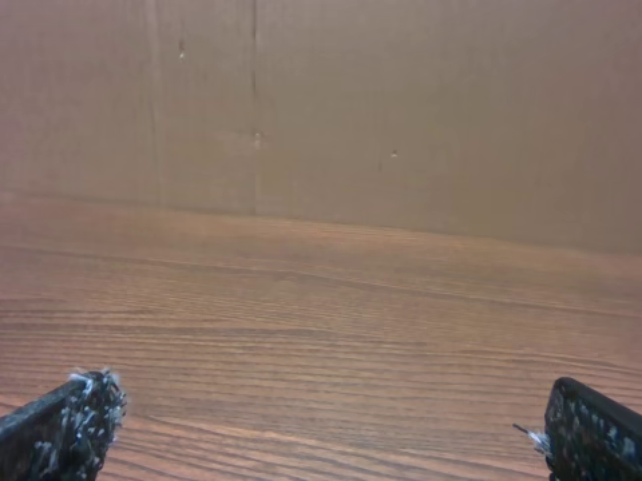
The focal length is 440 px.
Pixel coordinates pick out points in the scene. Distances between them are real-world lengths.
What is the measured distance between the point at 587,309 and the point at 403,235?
0.245 metres

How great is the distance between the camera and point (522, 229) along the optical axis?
60.8 cm

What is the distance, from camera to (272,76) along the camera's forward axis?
1.874 feet

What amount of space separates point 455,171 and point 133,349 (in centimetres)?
44.7

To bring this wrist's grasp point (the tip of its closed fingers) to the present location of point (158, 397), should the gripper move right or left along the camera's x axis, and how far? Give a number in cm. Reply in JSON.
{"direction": "left", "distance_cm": 12.6}

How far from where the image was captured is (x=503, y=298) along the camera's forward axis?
474 millimetres

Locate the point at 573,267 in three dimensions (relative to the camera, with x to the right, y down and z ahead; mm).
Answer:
(327, 36, 547)

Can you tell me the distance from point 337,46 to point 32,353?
46.4cm

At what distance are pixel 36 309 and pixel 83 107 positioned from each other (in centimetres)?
33.0

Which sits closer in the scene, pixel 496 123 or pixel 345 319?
pixel 345 319

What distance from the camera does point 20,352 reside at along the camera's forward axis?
369 mm

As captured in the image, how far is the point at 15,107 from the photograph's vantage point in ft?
2.089

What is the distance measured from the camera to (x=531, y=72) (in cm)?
52.5

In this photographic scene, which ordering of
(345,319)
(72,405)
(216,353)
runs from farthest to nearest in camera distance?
(345,319) → (216,353) → (72,405)

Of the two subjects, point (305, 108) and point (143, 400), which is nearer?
point (143, 400)

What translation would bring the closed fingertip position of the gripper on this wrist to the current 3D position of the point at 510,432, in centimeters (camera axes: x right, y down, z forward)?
(13.5, 10.6, 21.7)

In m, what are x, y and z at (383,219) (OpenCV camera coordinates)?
(0.091, -0.030, 0.631)

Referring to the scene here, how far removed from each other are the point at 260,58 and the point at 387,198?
25.4cm

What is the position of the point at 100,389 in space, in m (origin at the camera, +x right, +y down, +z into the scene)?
(-0.043, 0.030, 0.087)

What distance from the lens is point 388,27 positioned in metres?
0.528

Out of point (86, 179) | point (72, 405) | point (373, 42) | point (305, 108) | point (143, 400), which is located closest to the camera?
point (72, 405)

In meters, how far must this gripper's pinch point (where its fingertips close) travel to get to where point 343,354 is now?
0.295

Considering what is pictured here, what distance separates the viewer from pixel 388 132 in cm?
58.0

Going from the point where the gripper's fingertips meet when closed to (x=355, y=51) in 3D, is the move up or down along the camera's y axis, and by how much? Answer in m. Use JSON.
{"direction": "up", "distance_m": 0.274}

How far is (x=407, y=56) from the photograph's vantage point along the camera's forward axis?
0.538m

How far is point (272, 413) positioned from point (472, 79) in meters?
0.457

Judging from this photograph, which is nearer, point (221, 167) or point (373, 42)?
point (373, 42)
